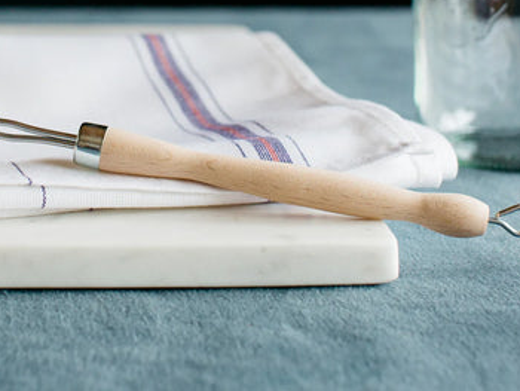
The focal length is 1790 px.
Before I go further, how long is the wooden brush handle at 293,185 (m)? ~0.126 metres
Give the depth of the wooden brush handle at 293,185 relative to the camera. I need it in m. ~0.579 metres
